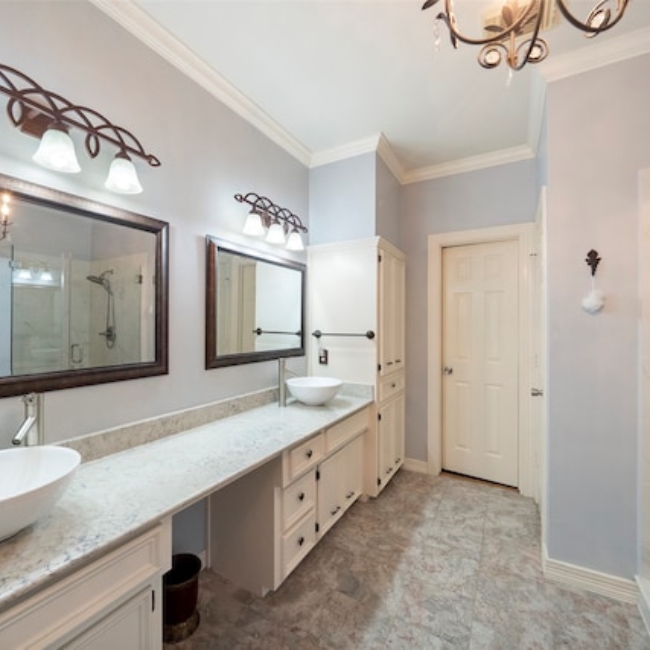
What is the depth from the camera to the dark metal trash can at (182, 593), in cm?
142.3
